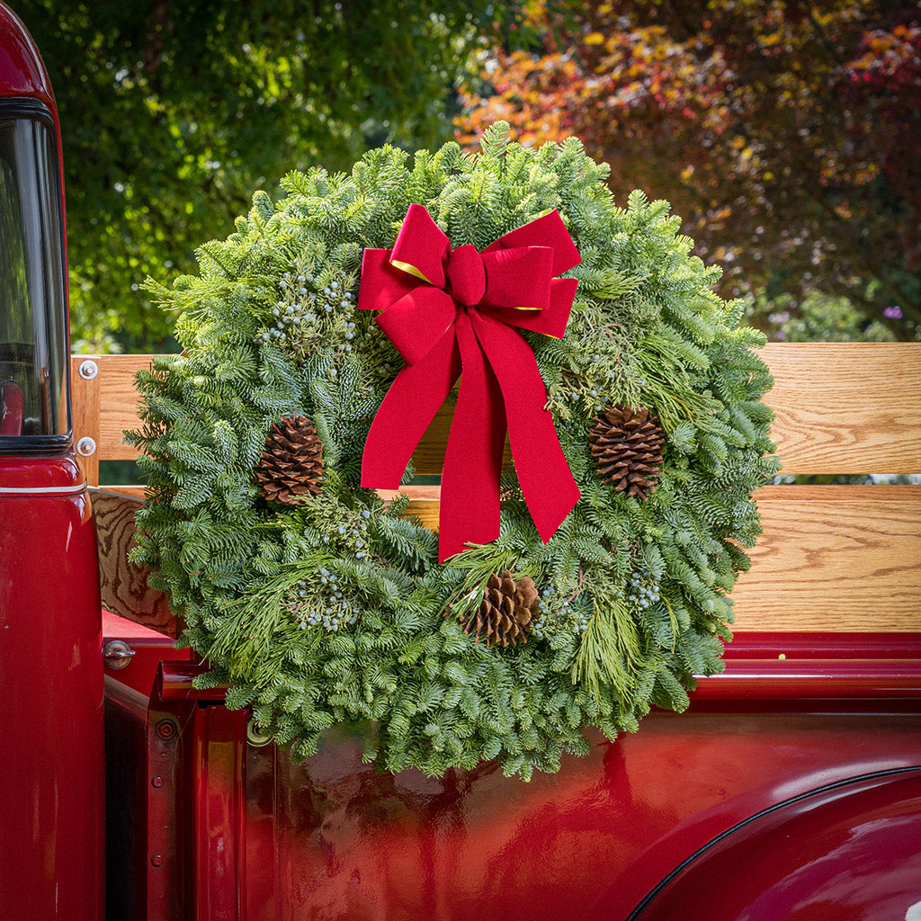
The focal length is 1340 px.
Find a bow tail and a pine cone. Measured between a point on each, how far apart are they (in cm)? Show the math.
Bow tail: pixel (471, 451), depth ~ 150.0 cm
Pine cone: pixel (290, 461), depth ~ 146.1 cm
Gap across the image ~ 19.8 cm
Depth gap = 150.0 - 146.1 = 3.9 cm
Distance = sqrt(gap across the image**2 + depth gap**2) = sqrt(19.8**2 + 3.9**2) = 20.2 cm
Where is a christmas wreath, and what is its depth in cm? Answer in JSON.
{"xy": [515, 534], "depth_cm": 151.9}
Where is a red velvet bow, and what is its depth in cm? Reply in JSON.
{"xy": [488, 356], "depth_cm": 149.7}
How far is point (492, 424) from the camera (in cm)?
151.0
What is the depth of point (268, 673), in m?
1.425
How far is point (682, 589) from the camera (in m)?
1.523
